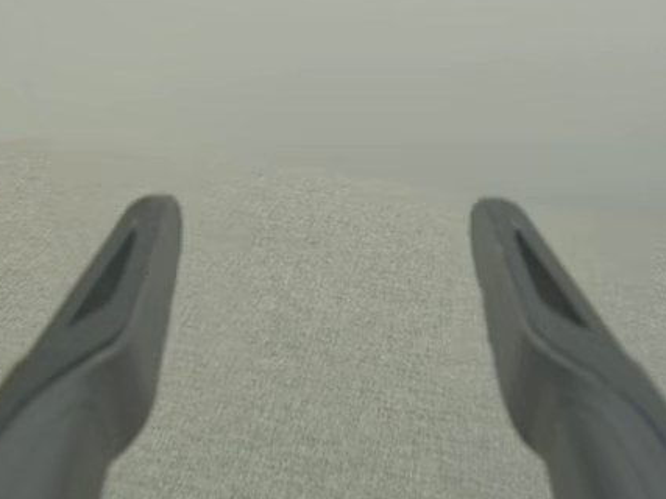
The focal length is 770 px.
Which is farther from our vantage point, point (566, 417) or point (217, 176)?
point (217, 176)

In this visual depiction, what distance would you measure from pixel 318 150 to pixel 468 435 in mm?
531

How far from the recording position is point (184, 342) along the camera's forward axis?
1.015 ft

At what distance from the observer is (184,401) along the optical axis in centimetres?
28.3

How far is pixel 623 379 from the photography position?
3.02 inches

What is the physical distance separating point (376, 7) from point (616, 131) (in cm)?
24.9

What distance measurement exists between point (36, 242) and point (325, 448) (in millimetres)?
188

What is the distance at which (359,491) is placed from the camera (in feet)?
0.832

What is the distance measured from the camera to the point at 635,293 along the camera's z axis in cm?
35.7

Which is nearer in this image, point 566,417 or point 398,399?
point 566,417

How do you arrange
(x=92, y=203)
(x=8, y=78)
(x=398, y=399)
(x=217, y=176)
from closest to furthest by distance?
1. (x=398, y=399)
2. (x=92, y=203)
3. (x=217, y=176)
4. (x=8, y=78)

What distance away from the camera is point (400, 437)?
0.273 metres

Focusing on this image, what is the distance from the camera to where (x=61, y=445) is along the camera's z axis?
74 mm

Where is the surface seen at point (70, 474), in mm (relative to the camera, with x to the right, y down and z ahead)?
(-24, 21, 75)

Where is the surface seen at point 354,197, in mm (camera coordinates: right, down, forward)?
(13, -30, 432)

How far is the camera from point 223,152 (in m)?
0.799

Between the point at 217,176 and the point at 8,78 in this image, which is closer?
the point at 217,176

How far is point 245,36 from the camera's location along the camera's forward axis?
0.732 m

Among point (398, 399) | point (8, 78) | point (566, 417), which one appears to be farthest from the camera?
point (8, 78)

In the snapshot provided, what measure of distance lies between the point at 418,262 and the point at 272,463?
141 millimetres

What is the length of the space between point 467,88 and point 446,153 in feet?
0.234

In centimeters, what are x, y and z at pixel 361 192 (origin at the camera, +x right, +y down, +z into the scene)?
(1.7, -3.3, 43.6)

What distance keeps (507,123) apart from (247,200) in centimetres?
37.2
